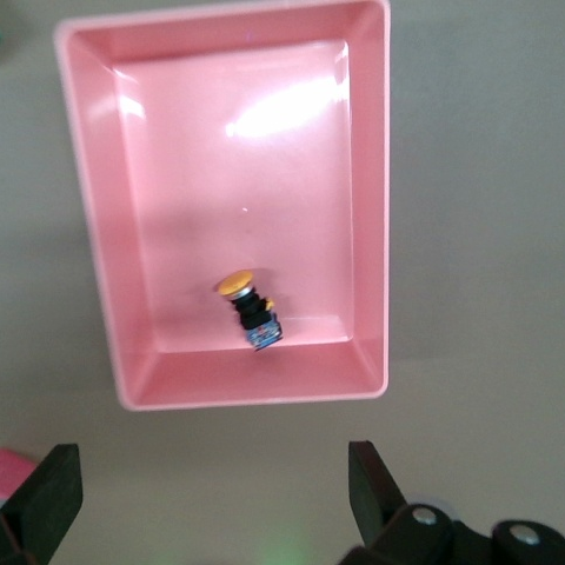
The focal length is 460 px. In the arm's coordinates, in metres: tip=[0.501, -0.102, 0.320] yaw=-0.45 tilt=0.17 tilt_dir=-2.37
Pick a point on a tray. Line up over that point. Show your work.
Tray: at (373, 213)
Going straight down, the gripper lands at: (249, 256)
Error right in the image ~ 0.108 m
Error up in the image ~ 0.052 m
Image right, in the arm's axes = (cos(yaw), sin(yaw)) = (cos(-0.45), sin(-0.45)) = (0.900, -0.435)
Image up, in the arm's axes = (-sin(yaw), cos(yaw)) = (0.435, 0.900)
Move = error right * image right + error up * image up = 0.108 * (0.900, -0.435) + 0.052 * (0.435, 0.900) = (0.120, 0.000) m
Goal = tip + move = (0.501, -0.102) + (0.120, 0.000) = (0.621, -0.102) m
Length of the move = sqrt(0.120**2 + 0.000**2) = 0.120 m
Lined up already (within 0.02 m)? 0.120 >= 0.02, so no
